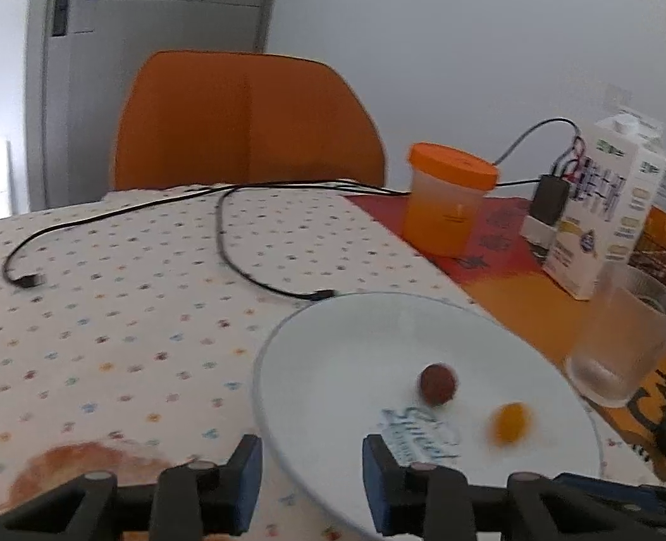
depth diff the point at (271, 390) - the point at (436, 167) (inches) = -9.6
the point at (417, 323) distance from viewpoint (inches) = 13.1
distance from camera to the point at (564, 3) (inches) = 29.6
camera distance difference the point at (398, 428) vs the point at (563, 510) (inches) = 7.5
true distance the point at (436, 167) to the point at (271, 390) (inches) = 12.9
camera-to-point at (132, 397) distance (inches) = 10.0
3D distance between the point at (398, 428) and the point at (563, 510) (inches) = 7.8
